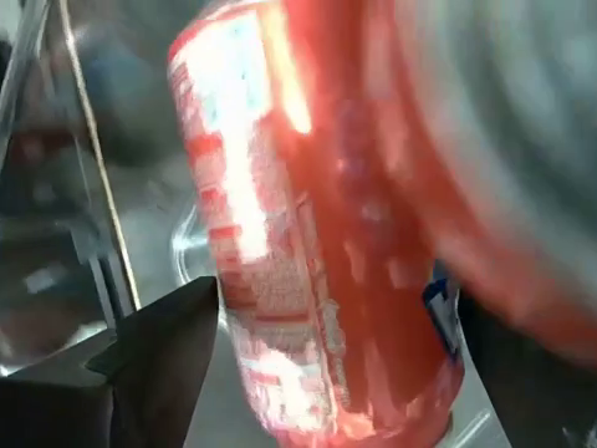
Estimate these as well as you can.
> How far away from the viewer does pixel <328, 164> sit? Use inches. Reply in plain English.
The range from the camera to pixel <328, 164> is 2.9 inches.
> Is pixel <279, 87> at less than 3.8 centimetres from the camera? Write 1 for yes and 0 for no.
0
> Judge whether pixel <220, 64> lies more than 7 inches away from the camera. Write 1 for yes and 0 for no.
0
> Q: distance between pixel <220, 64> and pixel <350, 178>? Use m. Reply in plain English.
The distance from pixel <220, 64> to pixel <350, 178> is 0.032 metres.
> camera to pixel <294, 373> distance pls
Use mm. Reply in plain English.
Pixel <294, 373> sits 83 millimetres from the camera.
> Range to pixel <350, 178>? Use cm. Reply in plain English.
The range from the camera to pixel <350, 178> is 7.4 centimetres.
